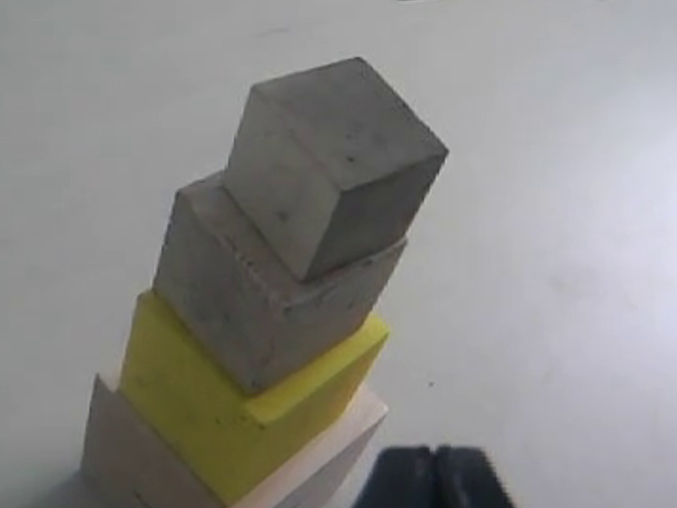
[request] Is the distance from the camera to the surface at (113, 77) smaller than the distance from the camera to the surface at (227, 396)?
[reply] no
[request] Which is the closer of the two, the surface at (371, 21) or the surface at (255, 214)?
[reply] surface at (255, 214)
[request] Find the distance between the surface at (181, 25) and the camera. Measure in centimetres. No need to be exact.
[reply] 60
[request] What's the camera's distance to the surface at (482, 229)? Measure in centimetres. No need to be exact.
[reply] 56
